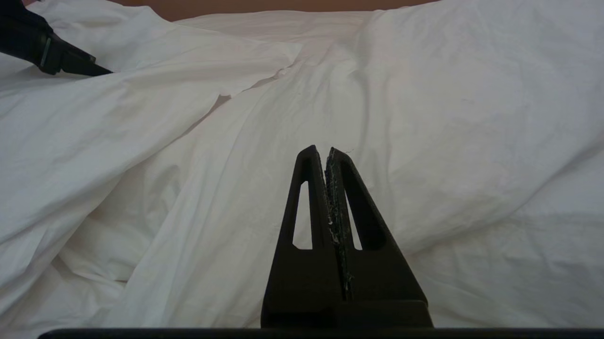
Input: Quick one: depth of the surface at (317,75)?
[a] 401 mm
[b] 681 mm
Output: [a]
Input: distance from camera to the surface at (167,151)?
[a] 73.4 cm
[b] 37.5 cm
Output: [b]
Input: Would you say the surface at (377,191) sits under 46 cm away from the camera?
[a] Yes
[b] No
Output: [a]
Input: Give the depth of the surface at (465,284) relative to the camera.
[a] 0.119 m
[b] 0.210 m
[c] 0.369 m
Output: [c]
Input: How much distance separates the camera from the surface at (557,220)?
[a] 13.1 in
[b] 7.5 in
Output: [a]
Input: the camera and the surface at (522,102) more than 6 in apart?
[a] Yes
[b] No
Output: [a]
